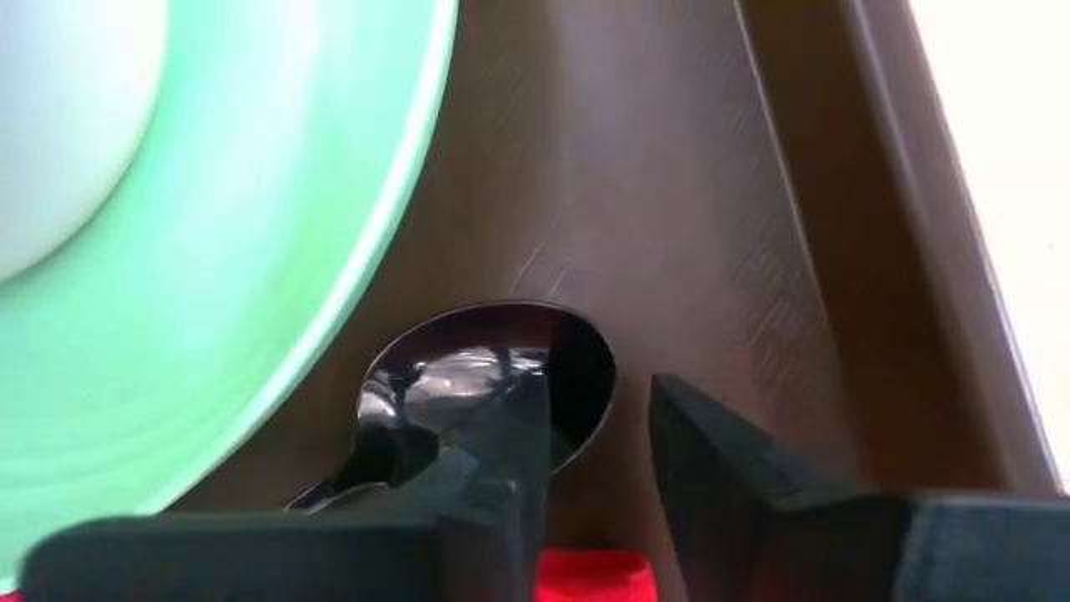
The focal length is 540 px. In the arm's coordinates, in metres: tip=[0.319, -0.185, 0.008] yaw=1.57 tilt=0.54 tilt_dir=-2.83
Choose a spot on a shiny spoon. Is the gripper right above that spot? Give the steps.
Shiny spoon: pixel (485, 377)
Where the gripper would land: (600, 393)
Offset right in the image ≈ -0.026 m
Offset up in the image ≈ 0.003 m
Image right, in the arm's axes = (cos(yaw), sin(yaw)) = (cos(1.57), sin(1.57)) = (0.001, 1.000)
Image up, in the arm's axes = (-sin(yaw), cos(yaw)) = (-1.000, 0.001)
Move = offset right × image right + offset up × image up = -0.026 × (0.001, 1.000) + 0.003 × (-1.000, 0.001) = (-0.003, -0.026) m
Target = tip + move = (0.319, -0.185) + (-0.003, -0.026) = (0.316, -0.211) m
Length of the move = √((-0.003)² + (-0.026)²) = 0.026 m
Lined up (within 0.02 m)? 0.026 ≥ 0.02, so no
